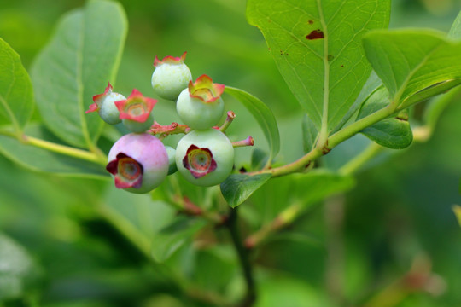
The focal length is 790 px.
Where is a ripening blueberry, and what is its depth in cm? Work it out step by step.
Location: (137, 162)
Edge pixels: (109, 172), (166, 153)
Size in pixels = √((166 - 109)² + (172 - 153)²) = 60 px
Actual size ≈ 1.2 cm
Depth = focal length × actual size / size in pixels = 790 × 1.2 / 60 = 15.8 cm
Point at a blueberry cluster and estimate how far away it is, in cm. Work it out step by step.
Location: (149, 151)
Edge pixels: (113, 144), (252, 139)
Size in pixels = √((252 - 113)² + (144 - 139)²) = 139 px
Actual size ≈ 2.7 cm
Depth = focal length × actual size / size in pixels = 790 × 2.7 / 139 = 15.3 cm
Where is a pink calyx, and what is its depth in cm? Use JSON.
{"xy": [136, 107], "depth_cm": 15.7}
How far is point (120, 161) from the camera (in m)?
0.16
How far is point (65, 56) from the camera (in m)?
0.23
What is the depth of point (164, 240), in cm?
19.9
